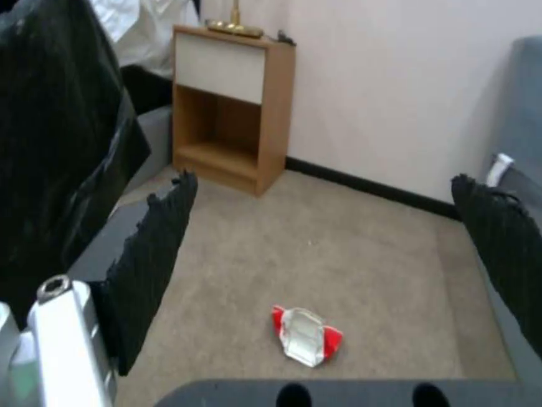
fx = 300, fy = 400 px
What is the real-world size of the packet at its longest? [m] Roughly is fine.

about 0.14 meters

